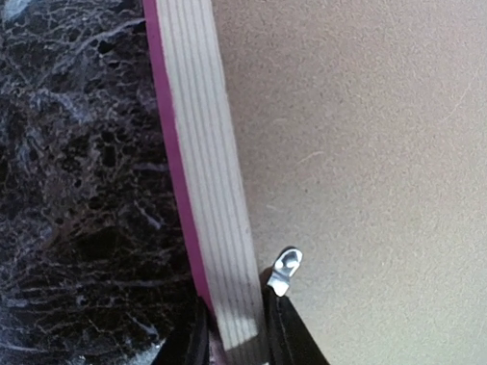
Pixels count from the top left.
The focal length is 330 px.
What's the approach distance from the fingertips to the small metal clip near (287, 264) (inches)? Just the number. 0.5
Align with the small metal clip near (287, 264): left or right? right
